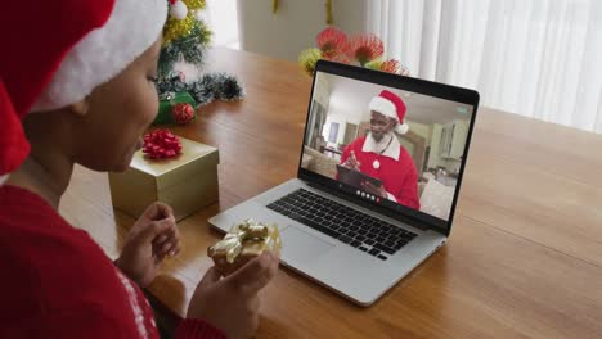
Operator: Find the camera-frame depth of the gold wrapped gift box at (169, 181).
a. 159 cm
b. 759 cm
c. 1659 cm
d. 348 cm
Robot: a. 159 cm
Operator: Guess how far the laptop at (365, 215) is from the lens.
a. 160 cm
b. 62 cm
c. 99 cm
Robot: a. 160 cm
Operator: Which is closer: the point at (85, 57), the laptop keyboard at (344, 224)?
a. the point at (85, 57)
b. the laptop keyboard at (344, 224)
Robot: a. the point at (85, 57)
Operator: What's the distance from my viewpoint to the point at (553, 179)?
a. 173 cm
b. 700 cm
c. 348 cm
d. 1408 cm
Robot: a. 173 cm
